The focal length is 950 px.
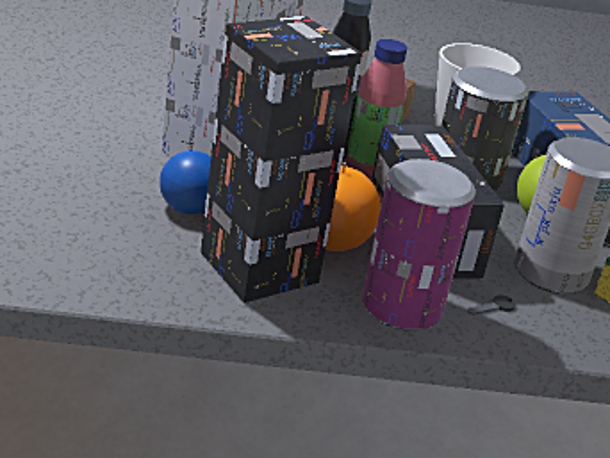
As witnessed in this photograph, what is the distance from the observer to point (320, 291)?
30.67 inches

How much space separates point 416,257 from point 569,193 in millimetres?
154

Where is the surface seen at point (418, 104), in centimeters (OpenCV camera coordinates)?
(13.4, -14.8, 112.0)

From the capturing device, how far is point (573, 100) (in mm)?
1021

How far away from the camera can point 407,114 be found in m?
1.084

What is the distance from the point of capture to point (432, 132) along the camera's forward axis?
883 mm

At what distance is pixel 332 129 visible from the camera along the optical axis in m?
0.701

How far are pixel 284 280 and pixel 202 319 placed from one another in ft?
0.251

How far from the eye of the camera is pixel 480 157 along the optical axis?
928 millimetres

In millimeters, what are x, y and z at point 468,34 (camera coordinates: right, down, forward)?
(234, -278, 1348)

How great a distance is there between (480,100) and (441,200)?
0.243 meters

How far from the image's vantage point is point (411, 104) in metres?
1.081

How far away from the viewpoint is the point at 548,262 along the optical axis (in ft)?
2.660
